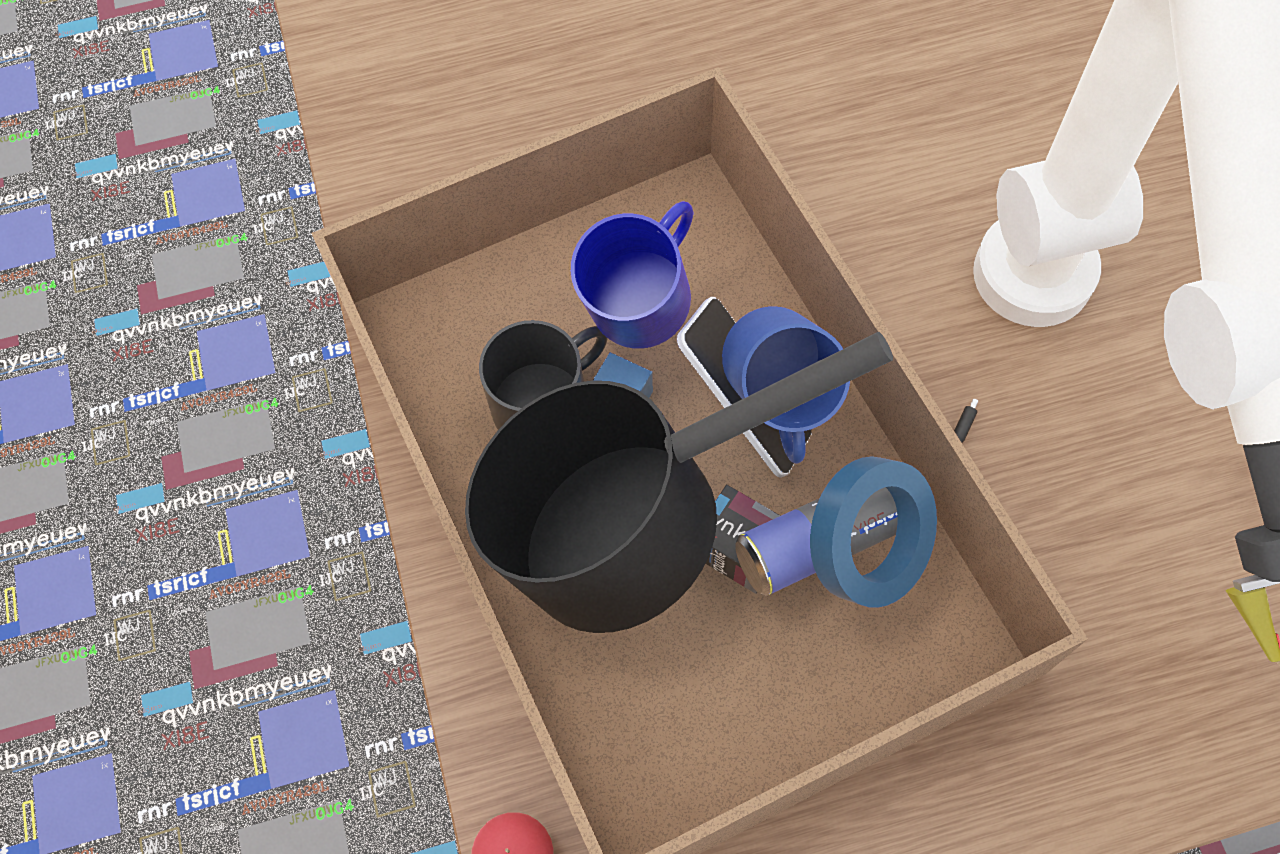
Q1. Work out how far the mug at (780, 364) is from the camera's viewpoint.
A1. 107.8cm

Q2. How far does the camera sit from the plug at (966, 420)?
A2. 114.0cm

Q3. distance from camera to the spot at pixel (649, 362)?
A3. 118.1cm

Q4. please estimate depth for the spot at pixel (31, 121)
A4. 240.8cm

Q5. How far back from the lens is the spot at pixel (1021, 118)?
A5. 128.7cm

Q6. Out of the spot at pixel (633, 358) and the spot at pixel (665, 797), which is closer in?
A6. the spot at pixel (665, 797)

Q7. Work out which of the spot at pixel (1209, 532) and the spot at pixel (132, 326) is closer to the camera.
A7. the spot at pixel (1209, 532)

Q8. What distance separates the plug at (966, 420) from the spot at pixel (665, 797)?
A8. 42.6cm

